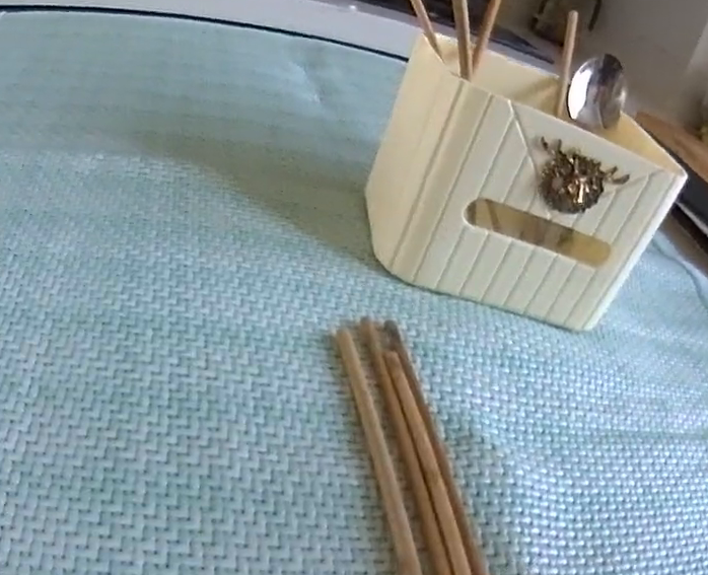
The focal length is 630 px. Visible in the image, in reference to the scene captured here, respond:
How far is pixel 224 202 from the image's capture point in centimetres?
38.1

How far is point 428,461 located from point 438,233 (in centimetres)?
13.9

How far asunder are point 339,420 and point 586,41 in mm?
1273

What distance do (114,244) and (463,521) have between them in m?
0.222

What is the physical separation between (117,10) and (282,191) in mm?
464

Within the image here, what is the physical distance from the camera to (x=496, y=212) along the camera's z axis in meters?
0.340

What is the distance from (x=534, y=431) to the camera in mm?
301

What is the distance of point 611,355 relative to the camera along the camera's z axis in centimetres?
38.2

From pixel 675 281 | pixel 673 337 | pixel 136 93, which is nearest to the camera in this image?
pixel 673 337

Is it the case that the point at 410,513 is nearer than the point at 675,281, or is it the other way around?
the point at 410,513

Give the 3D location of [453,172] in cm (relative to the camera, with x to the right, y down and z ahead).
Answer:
(5.3, -6.1, 32.4)

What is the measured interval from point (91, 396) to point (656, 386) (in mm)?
339

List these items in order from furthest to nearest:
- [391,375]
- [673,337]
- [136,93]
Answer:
[136,93]
[673,337]
[391,375]

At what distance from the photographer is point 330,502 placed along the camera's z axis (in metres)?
0.226

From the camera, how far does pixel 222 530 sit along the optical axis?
20.1 cm

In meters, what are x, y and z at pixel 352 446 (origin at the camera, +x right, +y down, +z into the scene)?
(0.000, 0.065, 0.253)

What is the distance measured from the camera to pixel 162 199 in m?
0.366

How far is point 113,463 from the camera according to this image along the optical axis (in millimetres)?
209

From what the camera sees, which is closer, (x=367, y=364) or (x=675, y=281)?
(x=367, y=364)

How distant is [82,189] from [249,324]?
0.147 meters

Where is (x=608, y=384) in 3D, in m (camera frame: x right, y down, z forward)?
(0.155, 0.051, 0.355)

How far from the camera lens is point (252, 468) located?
0.747 ft

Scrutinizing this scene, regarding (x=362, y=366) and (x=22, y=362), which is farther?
(x=362, y=366)
